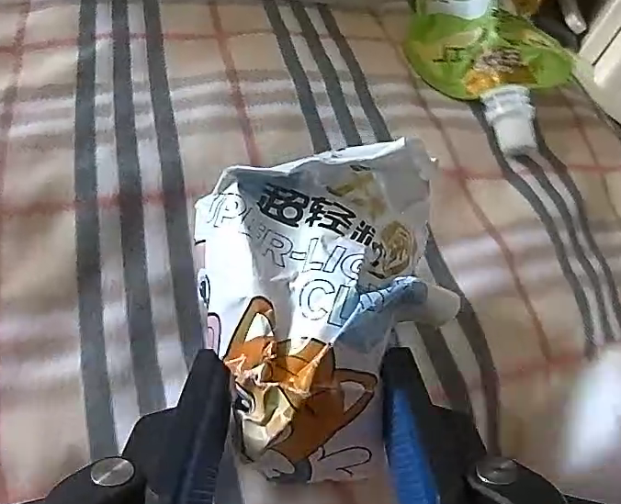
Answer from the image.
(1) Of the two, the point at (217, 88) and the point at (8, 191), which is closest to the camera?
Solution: the point at (8, 191)
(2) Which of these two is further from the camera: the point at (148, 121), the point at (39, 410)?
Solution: the point at (148, 121)
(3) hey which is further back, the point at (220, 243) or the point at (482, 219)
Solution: the point at (482, 219)
